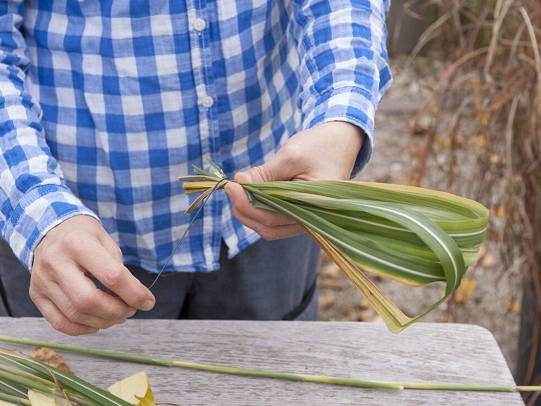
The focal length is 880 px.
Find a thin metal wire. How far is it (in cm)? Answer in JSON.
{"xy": [183, 234], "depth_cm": 96.9}
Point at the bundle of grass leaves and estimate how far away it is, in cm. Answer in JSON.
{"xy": [374, 231], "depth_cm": 85.3}
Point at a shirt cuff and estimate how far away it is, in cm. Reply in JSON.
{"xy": [40, 218], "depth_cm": 89.2}
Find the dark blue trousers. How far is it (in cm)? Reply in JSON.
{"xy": [198, 291], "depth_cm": 117.4}
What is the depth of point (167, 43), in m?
1.01
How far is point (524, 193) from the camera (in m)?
1.54
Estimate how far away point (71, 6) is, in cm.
99.1
